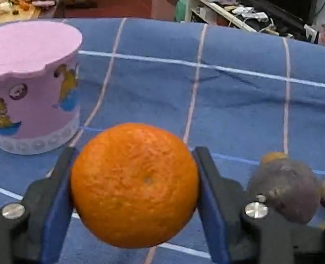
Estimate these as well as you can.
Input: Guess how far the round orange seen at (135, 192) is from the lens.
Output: around 9.1 centimeters
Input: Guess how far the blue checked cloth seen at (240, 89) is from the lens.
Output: around 27.5 centimeters
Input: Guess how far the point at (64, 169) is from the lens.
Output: around 9.9 centimeters
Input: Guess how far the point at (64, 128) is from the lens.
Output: around 23.1 centimeters
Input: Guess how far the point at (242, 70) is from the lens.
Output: around 27.8 centimeters
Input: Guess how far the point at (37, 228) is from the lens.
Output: around 7.3 centimeters
